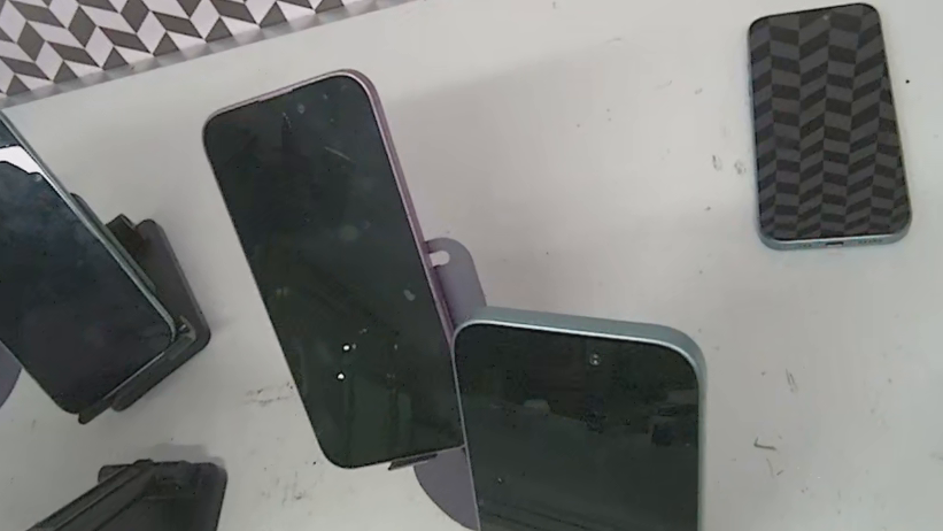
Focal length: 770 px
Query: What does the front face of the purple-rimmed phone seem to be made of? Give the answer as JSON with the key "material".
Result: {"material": "glass"}
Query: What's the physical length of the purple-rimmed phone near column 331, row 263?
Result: 14.5 centimeters
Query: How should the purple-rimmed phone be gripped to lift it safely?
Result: Gently, by its side edges
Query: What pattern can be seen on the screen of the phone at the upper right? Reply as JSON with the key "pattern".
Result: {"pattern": "zigzag chevron"}
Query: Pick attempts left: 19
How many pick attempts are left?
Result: 19 attempts
